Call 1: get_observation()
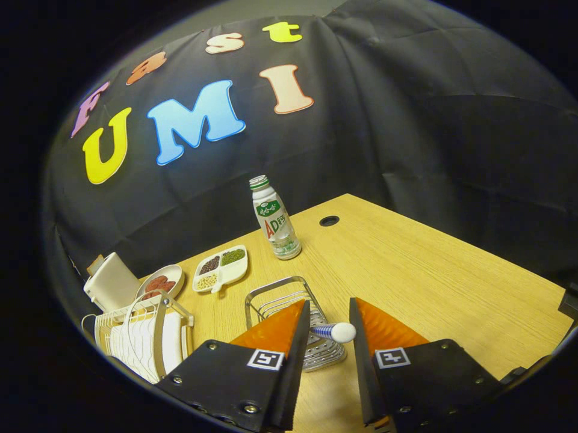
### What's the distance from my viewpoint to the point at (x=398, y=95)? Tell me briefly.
52 cm, roughly.

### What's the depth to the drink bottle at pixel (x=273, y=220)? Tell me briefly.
Somewhere near 37 cm.

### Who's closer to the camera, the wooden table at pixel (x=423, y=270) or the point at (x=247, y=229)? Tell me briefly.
The wooden table at pixel (x=423, y=270).

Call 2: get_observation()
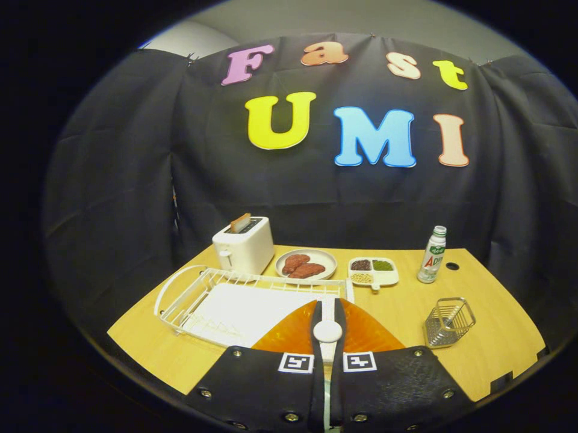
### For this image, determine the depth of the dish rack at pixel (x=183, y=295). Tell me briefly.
Close to 40 cm.

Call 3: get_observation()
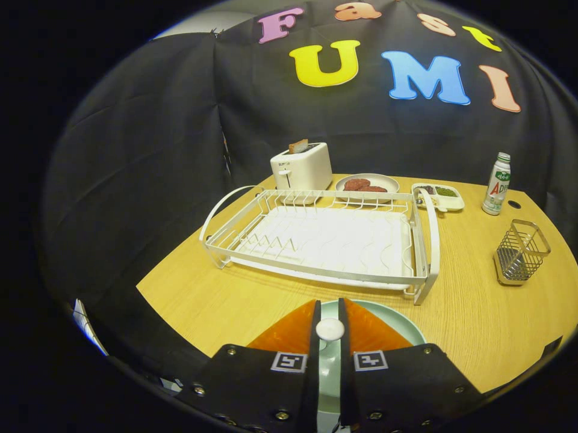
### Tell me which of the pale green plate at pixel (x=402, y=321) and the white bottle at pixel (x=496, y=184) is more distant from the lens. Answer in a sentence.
The white bottle sits farther back.

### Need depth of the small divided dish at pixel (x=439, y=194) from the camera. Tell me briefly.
Somewhere near 45 cm.

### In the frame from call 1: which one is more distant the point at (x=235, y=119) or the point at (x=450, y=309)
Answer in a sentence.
The point at (x=235, y=119) is the more distant one.

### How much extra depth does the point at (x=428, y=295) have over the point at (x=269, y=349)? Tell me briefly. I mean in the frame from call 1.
11 cm behind.

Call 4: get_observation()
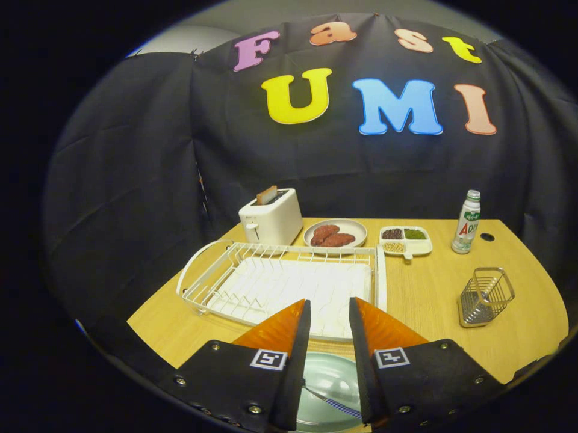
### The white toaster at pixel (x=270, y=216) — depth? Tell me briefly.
53 cm or so.

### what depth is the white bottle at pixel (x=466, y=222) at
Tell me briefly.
Close to 34 cm.

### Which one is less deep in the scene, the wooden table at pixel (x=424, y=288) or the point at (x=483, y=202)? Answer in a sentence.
The wooden table at pixel (x=424, y=288) is closer.

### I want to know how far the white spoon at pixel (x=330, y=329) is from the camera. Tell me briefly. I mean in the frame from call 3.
9 cm from the camera.

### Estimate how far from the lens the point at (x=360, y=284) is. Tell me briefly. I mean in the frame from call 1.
26 cm from the camera.

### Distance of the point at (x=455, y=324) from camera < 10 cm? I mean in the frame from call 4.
No.

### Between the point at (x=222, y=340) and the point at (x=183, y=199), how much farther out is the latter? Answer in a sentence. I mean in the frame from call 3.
The point at (x=183, y=199) sits 68 cm further back.

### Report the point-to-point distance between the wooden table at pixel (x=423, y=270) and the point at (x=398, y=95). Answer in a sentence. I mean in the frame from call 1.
It comes to 71 cm.

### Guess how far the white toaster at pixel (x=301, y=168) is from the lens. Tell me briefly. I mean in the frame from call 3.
Estimated at 51 cm.

